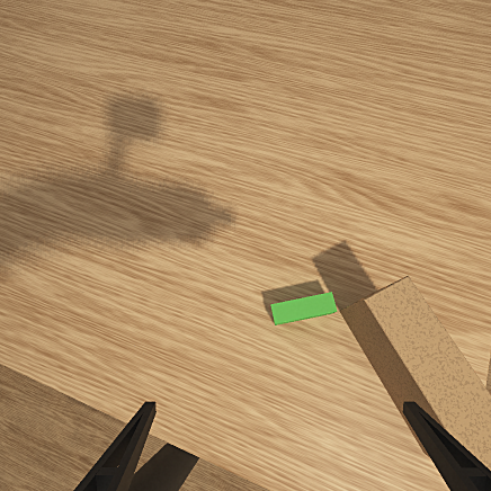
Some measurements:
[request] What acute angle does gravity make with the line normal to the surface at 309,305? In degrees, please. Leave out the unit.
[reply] 0
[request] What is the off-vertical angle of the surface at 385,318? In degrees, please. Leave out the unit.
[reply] 89
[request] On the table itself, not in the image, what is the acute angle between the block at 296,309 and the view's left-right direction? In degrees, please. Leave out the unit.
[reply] 11
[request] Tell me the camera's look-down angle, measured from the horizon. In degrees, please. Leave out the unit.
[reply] 74
